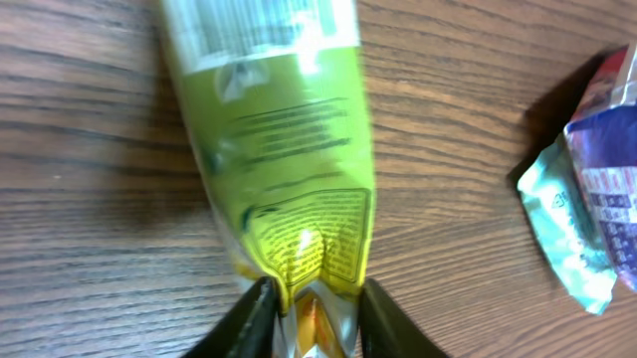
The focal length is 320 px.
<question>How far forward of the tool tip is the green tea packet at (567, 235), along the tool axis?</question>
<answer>Close to 12 centimeters.</answer>
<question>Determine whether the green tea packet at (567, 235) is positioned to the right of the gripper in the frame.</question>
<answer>Yes.</answer>
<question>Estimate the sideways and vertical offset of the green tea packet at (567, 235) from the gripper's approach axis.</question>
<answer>It's 18 centimeters to the right and 6 centimeters down in the gripper's frame.</answer>
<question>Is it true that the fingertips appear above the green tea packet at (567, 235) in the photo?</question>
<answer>No.</answer>
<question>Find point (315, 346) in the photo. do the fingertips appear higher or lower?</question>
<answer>In the photo, the fingertips appear higher than point (315, 346).</answer>
